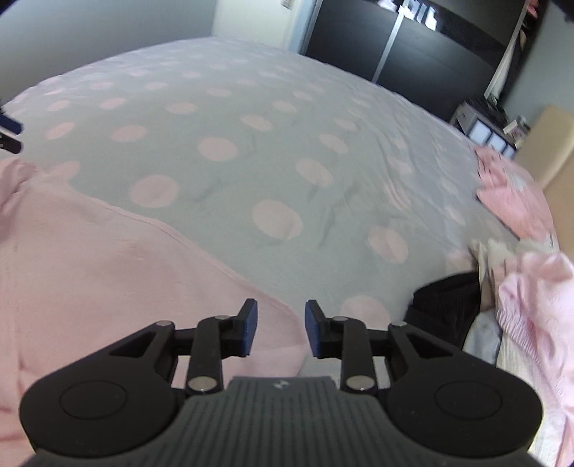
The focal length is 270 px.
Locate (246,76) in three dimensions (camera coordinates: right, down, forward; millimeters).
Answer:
(-120, -537, 748)

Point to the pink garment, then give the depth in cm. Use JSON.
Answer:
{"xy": [90, 273], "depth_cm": 24.3}

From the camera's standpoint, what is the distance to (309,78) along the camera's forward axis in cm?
90.2

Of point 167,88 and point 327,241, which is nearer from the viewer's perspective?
point 327,241

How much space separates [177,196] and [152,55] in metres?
0.898

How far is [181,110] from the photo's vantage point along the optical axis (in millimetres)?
508

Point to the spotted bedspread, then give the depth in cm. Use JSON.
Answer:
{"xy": [287, 151], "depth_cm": 49.1}

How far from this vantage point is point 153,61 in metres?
0.739

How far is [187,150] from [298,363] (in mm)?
372

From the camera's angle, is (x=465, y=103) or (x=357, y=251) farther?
(x=465, y=103)

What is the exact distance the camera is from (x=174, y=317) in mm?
245

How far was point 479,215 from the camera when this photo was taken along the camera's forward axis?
0.572 m

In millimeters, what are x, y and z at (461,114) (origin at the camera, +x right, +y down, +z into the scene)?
(1249, -898, 1431)

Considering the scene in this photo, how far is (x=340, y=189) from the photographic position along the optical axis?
1.478 ft

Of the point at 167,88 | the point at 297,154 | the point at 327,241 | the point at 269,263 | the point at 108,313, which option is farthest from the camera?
the point at 167,88

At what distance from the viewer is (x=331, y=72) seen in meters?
1.082

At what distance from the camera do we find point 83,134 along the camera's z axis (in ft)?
1.266

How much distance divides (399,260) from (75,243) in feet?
1.471

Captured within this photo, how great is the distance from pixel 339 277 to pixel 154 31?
2.358m
